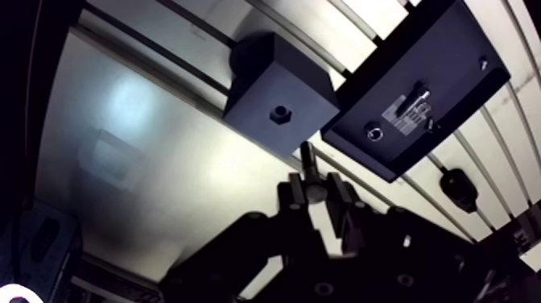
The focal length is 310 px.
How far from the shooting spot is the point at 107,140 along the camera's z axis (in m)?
0.370

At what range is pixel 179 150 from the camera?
37.6 cm

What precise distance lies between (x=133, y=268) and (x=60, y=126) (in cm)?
39.0

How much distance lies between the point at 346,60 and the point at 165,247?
1.464 ft

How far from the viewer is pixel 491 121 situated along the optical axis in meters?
0.338

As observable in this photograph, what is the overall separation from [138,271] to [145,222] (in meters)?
0.208

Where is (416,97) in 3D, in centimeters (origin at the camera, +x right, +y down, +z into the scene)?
(17.2, -6.3, 30.2)

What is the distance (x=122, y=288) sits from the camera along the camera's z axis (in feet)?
2.161

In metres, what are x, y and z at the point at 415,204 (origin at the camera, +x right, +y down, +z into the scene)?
(0.249, 0.079, 0.445)

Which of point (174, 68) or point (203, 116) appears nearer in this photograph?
point (174, 68)

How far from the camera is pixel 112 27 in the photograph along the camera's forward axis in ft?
0.925

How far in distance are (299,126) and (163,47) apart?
0.162m

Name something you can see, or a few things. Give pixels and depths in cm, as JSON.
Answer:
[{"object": "dark block", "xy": [266, 84], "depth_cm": 24.7}, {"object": "black tray", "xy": [451, 49], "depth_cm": 27.0}, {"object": "slotted bench", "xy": [179, 43], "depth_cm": 29.5}]

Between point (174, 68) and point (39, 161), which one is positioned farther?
point (39, 161)

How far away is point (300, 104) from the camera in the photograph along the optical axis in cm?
25.8

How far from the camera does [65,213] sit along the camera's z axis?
486 mm

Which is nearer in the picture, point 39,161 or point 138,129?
point 138,129

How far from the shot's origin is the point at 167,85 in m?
0.320
